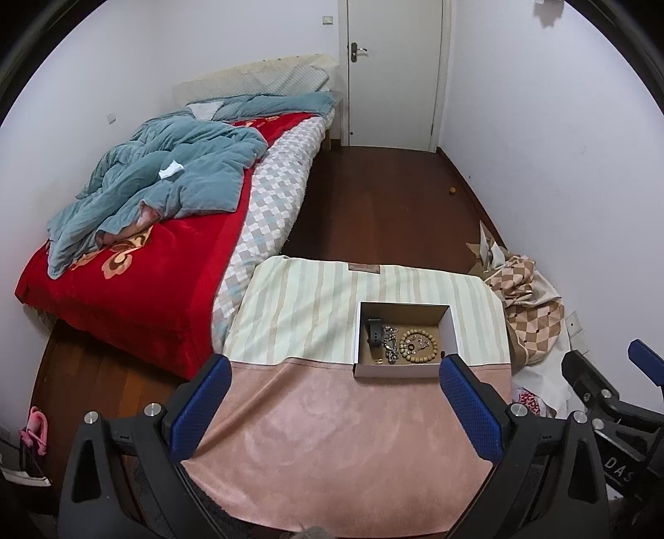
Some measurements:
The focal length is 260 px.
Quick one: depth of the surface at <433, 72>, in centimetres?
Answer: About 152.0 centimetres
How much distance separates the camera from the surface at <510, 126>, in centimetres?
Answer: About 93.8 centimetres
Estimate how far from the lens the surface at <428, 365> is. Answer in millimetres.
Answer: About 375 millimetres
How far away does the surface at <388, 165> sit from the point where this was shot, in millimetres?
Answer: About 1935 millimetres
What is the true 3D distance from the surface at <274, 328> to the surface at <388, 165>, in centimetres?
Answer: About 187.9 centimetres
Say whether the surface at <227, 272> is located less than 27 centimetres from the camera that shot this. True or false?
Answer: False
